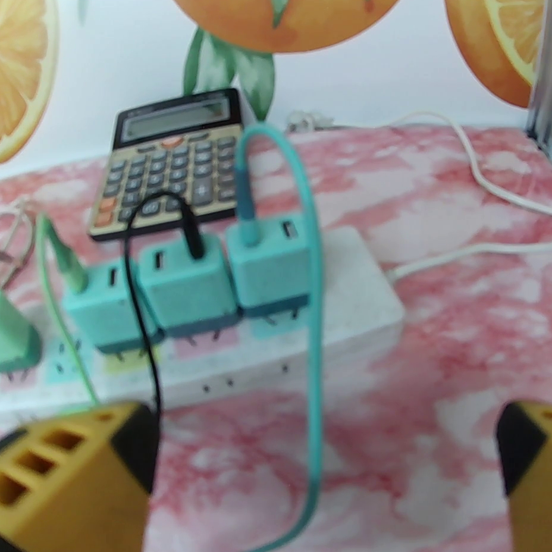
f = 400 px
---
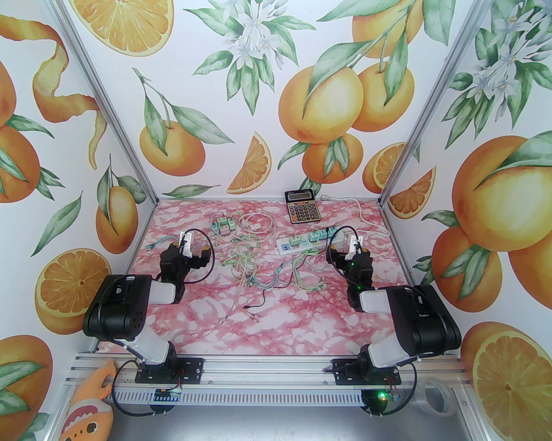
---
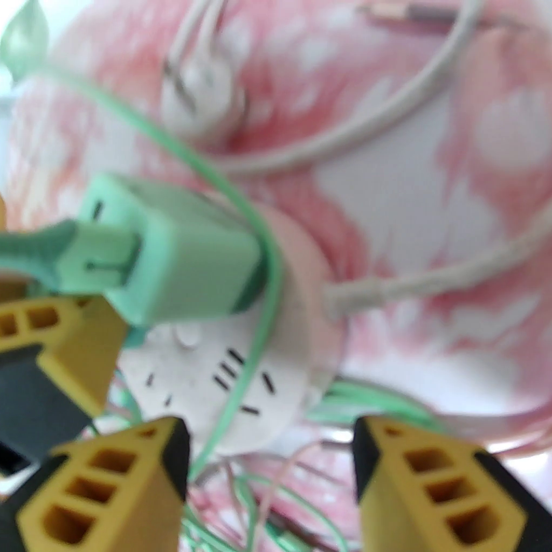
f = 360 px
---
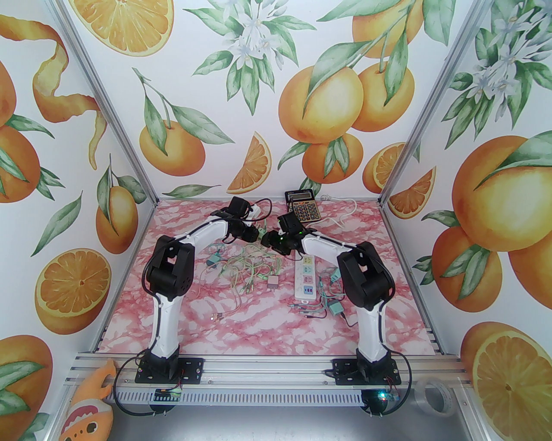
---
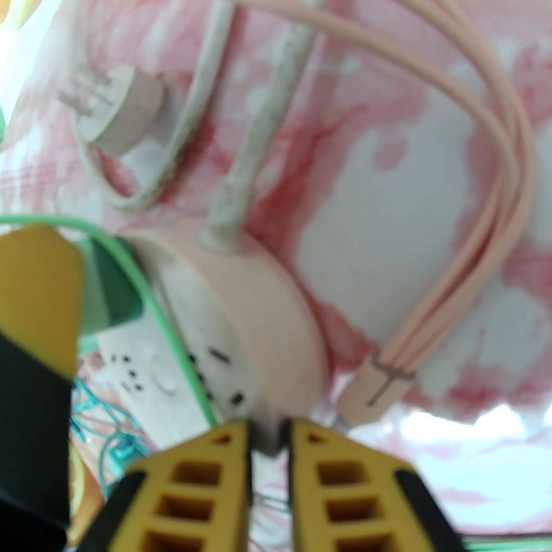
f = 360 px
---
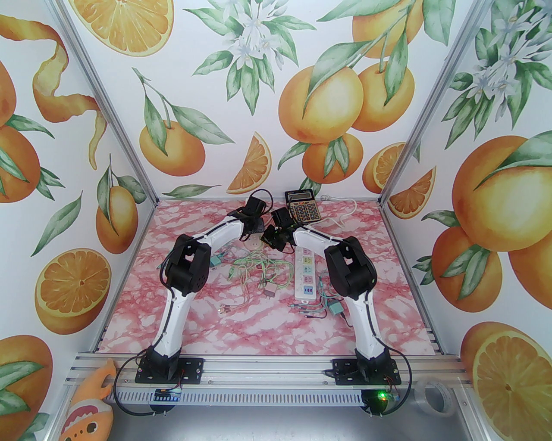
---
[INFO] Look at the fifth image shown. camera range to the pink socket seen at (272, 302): 0.097 metres.
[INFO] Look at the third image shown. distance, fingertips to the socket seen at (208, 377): 0.042 metres.
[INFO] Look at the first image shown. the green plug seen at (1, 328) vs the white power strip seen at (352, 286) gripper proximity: The white power strip.
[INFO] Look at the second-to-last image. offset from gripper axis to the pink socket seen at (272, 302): 0.002 metres left, 0.031 metres up.
